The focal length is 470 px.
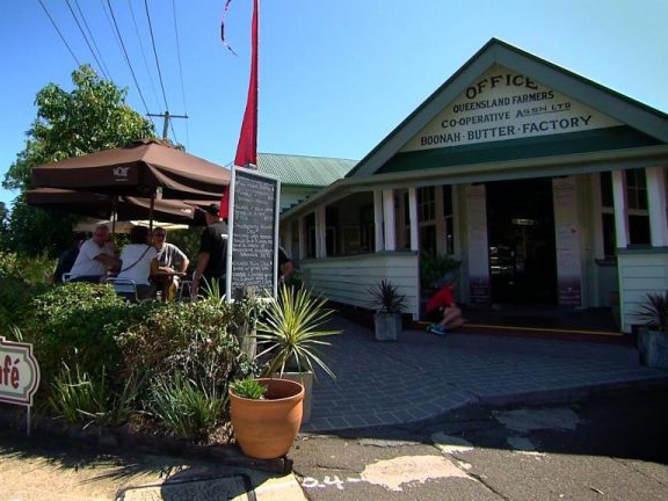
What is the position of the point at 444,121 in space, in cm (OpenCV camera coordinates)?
(215, -254, 940)

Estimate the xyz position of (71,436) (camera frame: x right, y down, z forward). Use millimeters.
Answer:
(-2225, 1577, 3773)

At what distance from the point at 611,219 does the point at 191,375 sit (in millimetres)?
9718

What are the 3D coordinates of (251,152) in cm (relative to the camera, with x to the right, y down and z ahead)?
(-89, -104, 488)

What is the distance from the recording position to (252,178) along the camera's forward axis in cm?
456

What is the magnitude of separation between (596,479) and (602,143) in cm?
627

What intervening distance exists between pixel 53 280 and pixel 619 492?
7342mm

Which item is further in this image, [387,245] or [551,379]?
[387,245]

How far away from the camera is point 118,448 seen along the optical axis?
11.9 ft

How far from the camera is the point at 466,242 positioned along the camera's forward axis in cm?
1084

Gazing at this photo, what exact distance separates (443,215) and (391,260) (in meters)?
3.53

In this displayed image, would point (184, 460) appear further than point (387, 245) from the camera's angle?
No

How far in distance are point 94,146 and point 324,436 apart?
9811 millimetres

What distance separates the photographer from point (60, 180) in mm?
5152

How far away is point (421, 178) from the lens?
831cm

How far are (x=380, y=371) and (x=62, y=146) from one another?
9326 millimetres

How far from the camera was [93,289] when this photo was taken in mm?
4398

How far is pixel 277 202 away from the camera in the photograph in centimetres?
493

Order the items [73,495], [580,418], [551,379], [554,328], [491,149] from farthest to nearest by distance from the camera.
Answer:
[491,149] → [554,328] → [551,379] → [580,418] → [73,495]

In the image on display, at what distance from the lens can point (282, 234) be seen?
766 inches

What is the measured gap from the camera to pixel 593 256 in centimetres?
1010

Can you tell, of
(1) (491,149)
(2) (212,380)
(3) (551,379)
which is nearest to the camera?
(2) (212,380)

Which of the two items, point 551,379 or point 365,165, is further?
point 365,165
